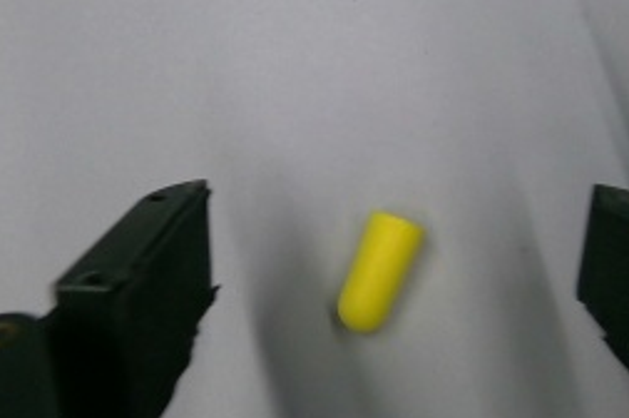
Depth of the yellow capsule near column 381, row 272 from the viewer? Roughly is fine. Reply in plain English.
Maybe 0.11 m.

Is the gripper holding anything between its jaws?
No, the jaws are open and aren't gripping anything.

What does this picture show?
A small yellow cylinder with a rounded end lies on a plain grey surface, between the two black jaws of a gripper.

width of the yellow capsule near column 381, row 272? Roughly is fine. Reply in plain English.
About 0.01 m across.

